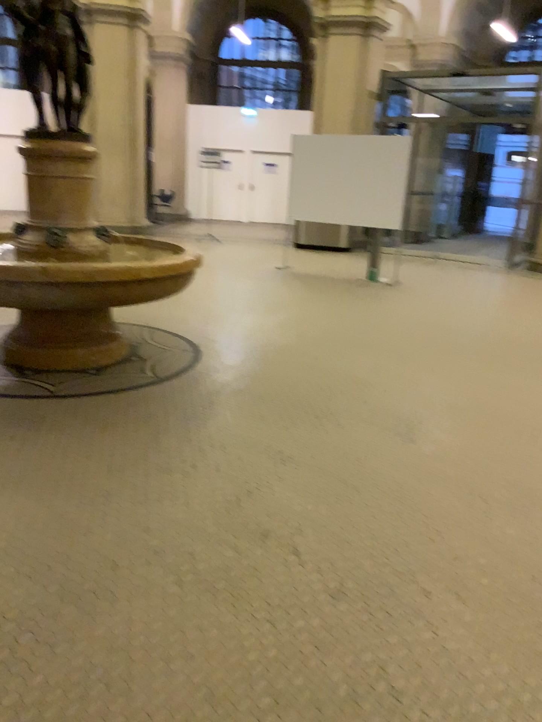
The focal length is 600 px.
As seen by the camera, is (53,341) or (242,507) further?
(53,341)

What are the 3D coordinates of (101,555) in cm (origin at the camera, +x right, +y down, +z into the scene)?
(-61, 74, 218)

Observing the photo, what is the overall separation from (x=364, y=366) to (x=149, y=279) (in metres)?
1.76

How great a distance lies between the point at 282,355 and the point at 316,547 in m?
2.50

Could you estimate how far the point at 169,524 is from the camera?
239cm

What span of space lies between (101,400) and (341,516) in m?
1.79

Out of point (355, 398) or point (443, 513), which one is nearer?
point (443, 513)

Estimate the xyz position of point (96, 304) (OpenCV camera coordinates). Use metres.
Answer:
(-1.08, -0.30, 3.73)

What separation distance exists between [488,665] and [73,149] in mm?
3738

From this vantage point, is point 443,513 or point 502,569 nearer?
point 502,569

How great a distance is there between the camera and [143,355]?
4473 millimetres

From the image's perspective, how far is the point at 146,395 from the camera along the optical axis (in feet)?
12.5

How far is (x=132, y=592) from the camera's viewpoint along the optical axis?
2.00m

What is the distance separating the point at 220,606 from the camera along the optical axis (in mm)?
1960

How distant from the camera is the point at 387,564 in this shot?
2.23m

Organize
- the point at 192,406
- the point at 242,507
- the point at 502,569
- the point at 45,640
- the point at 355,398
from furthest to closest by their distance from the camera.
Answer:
1. the point at 355,398
2. the point at 192,406
3. the point at 242,507
4. the point at 502,569
5. the point at 45,640

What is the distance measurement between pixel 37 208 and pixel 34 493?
7.12 feet

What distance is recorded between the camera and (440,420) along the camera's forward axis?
3641 mm

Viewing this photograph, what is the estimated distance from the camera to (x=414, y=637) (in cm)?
188

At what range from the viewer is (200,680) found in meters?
1.67

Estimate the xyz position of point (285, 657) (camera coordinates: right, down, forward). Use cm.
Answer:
(4, 89, 176)

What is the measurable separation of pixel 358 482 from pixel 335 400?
3.53 ft

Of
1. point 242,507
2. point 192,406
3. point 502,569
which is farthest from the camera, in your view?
point 192,406
